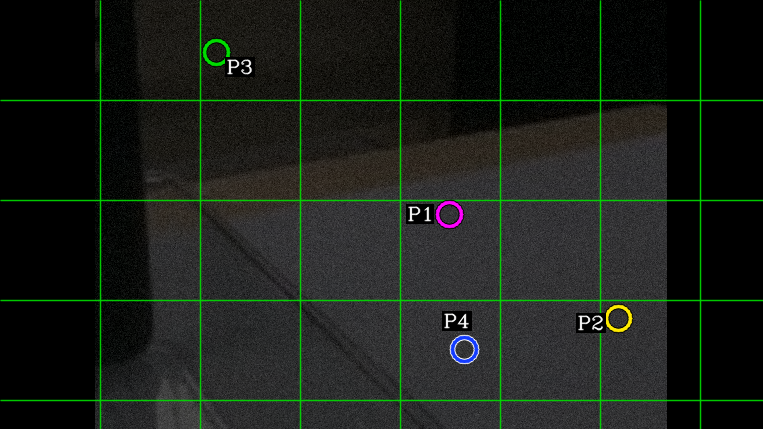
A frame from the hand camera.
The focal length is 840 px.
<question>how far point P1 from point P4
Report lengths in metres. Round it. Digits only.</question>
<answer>0.14</answer>
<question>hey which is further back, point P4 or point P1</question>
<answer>point P1</answer>
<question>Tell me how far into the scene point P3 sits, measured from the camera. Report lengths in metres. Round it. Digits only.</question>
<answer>1.67</answer>
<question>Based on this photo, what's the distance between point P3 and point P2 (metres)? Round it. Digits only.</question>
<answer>1.41</answer>
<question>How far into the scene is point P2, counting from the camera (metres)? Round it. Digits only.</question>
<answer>0.39</answer>
